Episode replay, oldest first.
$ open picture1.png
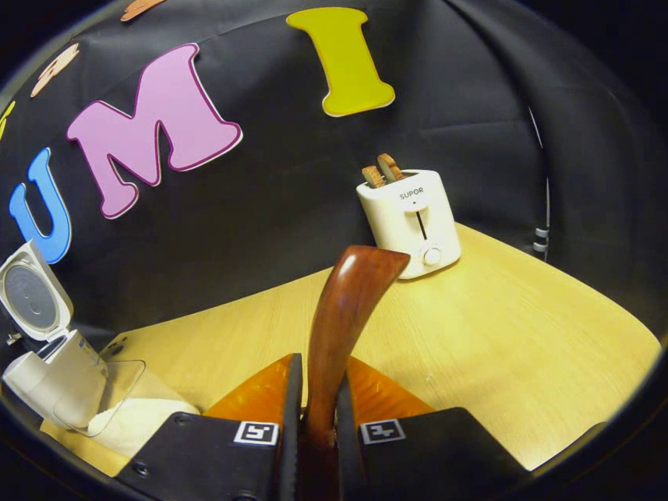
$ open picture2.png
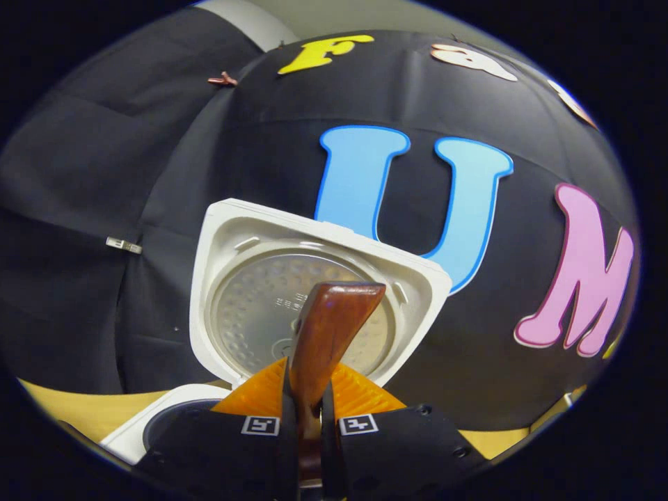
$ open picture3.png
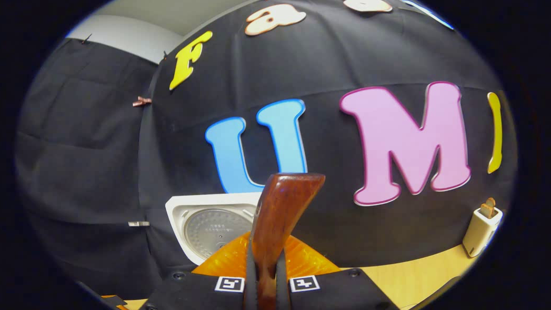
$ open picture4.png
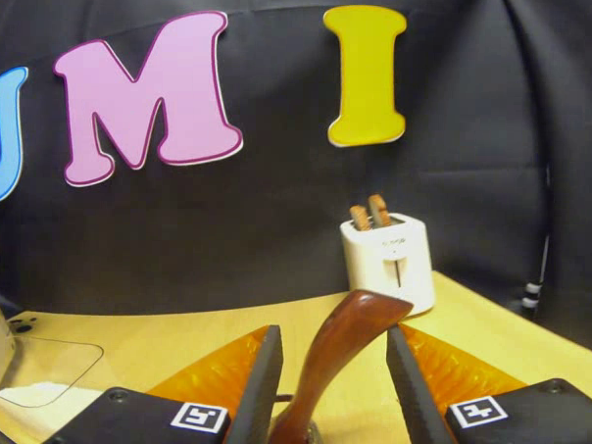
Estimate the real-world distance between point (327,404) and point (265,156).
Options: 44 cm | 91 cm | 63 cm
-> 44 cm
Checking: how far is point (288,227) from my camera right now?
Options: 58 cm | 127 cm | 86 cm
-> 58 cm
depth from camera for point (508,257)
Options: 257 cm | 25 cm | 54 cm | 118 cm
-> 54 cm
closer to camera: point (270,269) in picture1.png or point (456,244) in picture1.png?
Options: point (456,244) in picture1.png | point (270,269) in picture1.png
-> point (456,244) in picture1.png
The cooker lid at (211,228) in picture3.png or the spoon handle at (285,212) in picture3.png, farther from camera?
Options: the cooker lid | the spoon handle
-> the cooker lid
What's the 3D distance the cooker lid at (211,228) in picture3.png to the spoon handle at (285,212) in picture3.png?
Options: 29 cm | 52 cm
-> 29 cm
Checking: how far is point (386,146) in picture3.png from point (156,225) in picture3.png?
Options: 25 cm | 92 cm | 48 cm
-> 92 cm
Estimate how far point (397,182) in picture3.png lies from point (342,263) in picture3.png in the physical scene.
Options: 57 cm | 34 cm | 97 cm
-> 34 cm
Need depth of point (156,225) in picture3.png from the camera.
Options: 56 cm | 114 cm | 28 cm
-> 56 cm
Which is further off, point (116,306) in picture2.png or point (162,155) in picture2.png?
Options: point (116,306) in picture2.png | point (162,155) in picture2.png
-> point (162,155) in picture2.png
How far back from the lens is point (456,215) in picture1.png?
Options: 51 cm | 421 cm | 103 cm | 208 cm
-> 51 cm
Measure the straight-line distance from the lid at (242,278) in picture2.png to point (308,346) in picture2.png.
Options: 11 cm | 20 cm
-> 11 cm
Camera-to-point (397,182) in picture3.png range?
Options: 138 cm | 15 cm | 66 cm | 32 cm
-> 32 cm
